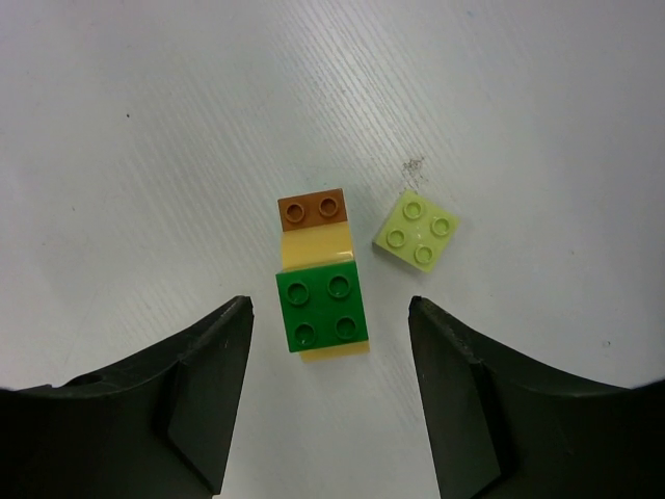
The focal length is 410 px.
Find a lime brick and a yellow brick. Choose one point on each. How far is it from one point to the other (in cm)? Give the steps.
Lime brick: at (417, 233), depth ≈ 20.1 cm
Yellow brick: at (322, 244), depth ≈ 17.9 cm
Difference in the image plane ≈ 4.6 cm
Depth difference = 20.1 − 17.9 = 2.2 cm
Total distance = √(difference in the image plane² + depth difference²) = √(4.6² + 2.2²) = 5.1 cm
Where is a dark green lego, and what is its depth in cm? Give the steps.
Pixel: (319, 296)
Edges: (315, 267), (328, 345)
Size in the image = √((328 − 315)² + (345 − 267)²) = 79 px
True size ≈ 3.0 cm
Depth = focal length × true size / size in the image = 410 × 3.0 / 79 = 15.6 cm
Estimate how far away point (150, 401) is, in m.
0.069
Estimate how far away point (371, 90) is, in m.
0.218
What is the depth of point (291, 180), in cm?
22.1
